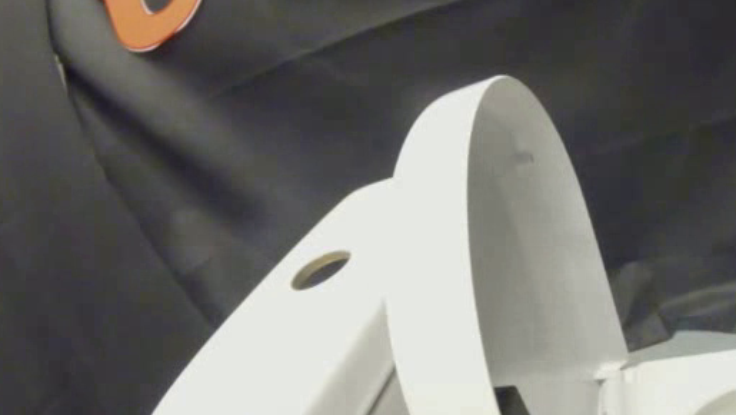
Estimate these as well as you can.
Q: Can you tell how far the spot at <705, 265> is from the camera, in centimetres?
A: 70.8
Q: Can you tell how far the spot at <225, 16> is from the camera, in centimetres?
A: 70.0
Q: Can you tell how far the spot at <619, 56> is from the camera, in centimetres?
A: 59.5
Q: Can you tell how far the spot at <612, 33> is from the camera, in centimetres?
A: 58.0
Q: Can you tell how far the spot at <320, 13> is from the camera, in centimetres?
A: 67.3
Q: Can you tell how far the spot at <675, 42> is from the camera, in centimetres?
A: 55.0
Q: the camera and the spot at <416, 328> less than 7 centimetres apart? Answer yes or no.
A: no
